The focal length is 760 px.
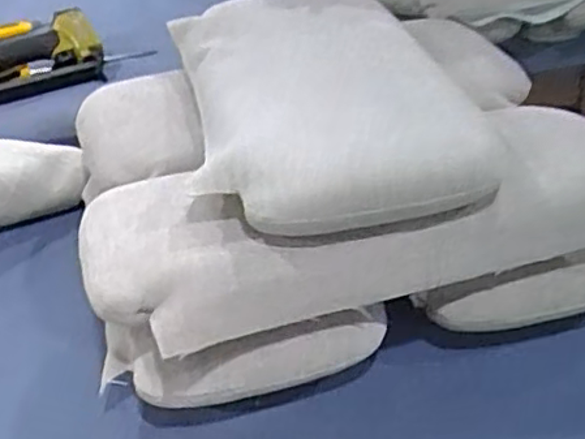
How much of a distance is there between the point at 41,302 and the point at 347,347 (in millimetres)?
324

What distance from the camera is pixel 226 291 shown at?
0.506 metres

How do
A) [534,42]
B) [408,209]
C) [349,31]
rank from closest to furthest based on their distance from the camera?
1. [408,209]
2. [349,31]
3. [534,42]

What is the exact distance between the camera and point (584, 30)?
0.969 m

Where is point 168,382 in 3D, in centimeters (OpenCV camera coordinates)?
(-8.5, 11.2, 52.2)

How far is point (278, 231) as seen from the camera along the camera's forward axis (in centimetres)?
51.8

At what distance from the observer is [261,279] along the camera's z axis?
50.9 centimetres

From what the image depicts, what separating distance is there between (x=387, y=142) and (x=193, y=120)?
0.247 m

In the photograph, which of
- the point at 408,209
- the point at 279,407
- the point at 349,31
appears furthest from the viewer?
the point at 349,31

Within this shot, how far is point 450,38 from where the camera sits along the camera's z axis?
2.543ft

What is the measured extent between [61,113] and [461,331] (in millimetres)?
635

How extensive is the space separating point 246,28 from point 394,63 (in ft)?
0.648

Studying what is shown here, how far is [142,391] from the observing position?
532mm

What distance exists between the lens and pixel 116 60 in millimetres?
1143

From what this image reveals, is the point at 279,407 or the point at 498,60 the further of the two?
the point at 498,60

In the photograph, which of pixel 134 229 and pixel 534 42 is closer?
pixel 134 229

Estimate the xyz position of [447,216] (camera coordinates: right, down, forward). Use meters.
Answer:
(0.109, -0.002, 0.537)

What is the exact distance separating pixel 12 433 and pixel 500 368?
15.10 inches

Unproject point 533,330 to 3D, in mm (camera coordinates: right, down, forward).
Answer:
(188, 86, 595)

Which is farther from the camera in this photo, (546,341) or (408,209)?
(546,341)

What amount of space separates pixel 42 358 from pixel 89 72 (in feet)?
1.717

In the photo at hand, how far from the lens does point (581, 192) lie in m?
0.550

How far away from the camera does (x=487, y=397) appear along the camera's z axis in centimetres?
55.6
